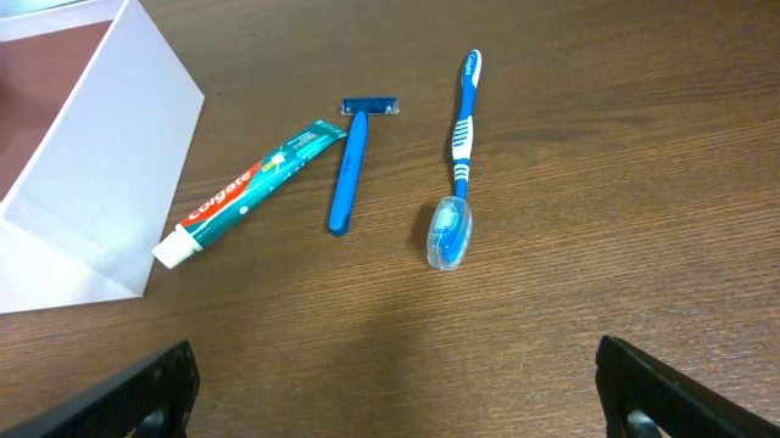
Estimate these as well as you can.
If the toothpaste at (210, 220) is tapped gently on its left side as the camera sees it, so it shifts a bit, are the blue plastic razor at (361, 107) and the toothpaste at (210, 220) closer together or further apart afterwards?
closer together
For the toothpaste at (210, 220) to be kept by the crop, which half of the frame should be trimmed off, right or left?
right
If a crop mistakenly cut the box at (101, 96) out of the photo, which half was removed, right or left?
left
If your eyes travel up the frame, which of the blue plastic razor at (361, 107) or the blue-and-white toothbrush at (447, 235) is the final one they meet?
the blue plastic razor
